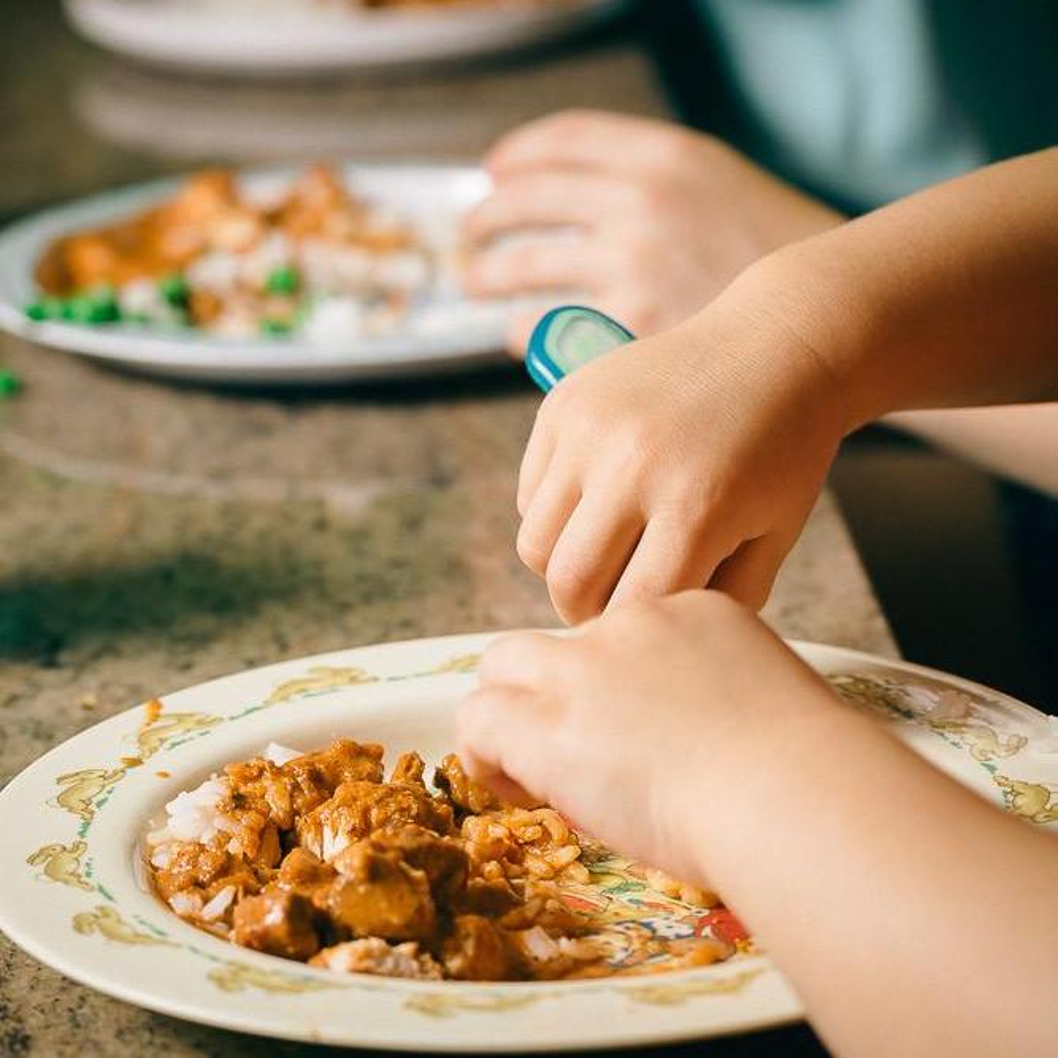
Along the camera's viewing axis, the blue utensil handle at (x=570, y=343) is 53 cm out.
